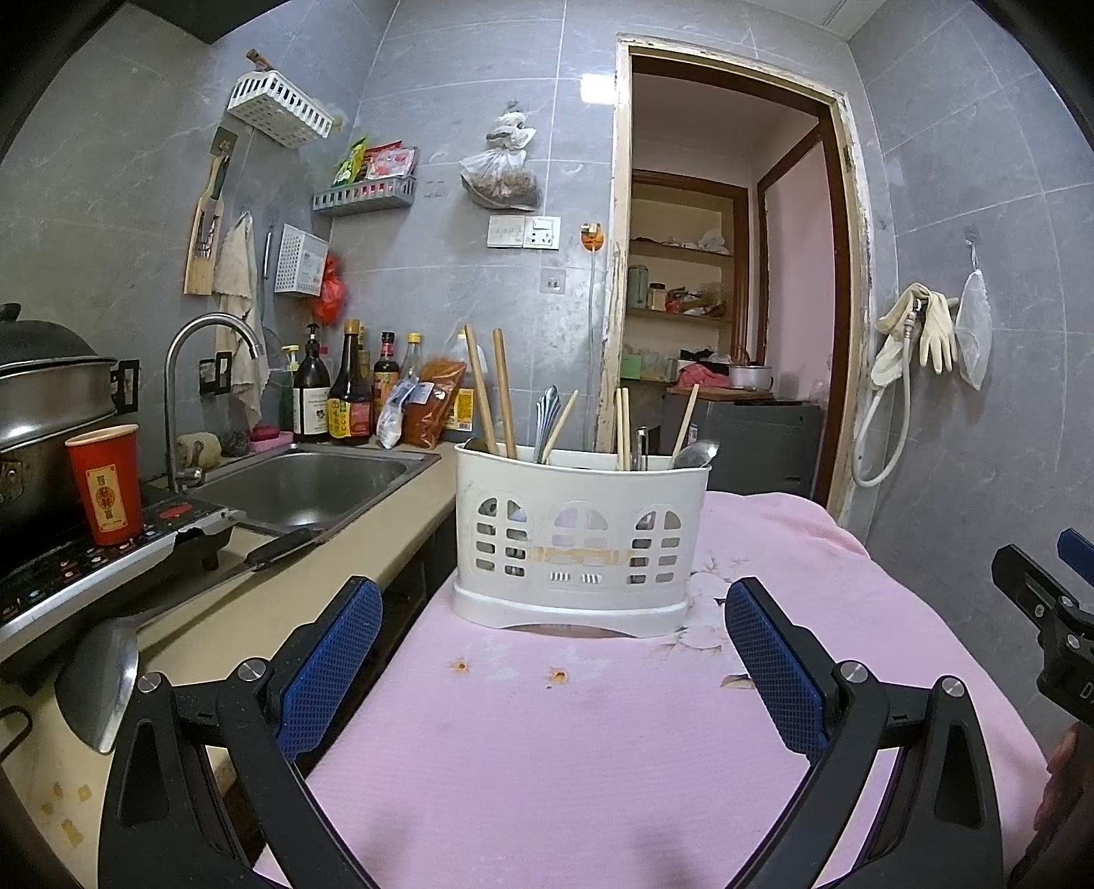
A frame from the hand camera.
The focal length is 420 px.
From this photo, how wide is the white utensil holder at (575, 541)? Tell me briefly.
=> About 17 cm across.
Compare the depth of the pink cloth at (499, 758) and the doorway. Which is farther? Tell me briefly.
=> The doorway, I'd say.
